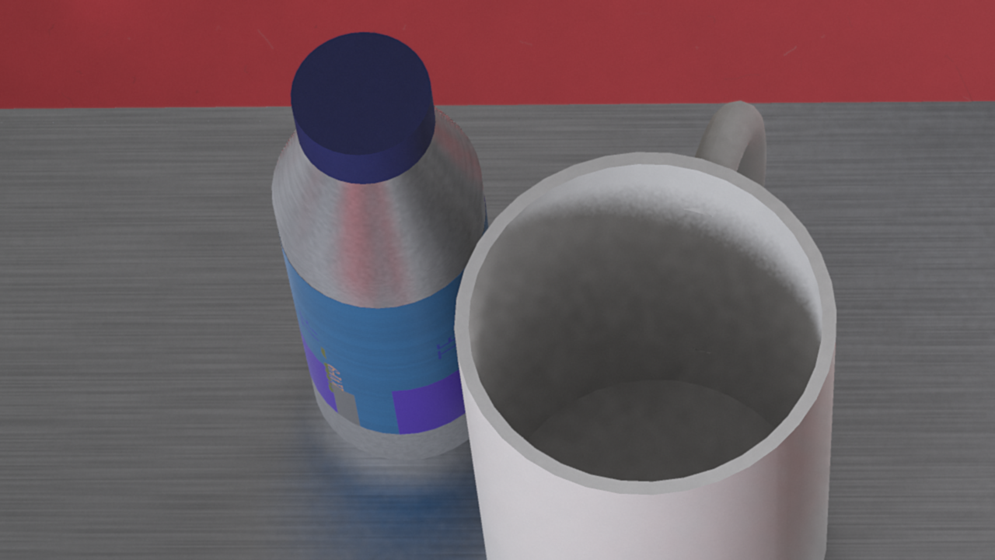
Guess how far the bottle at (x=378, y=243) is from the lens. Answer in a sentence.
Its depth is about 87.8 cm.

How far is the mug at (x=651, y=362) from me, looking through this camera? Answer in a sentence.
I'd estimate 96.4 cm.

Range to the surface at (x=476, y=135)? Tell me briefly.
About 101.0 cm.

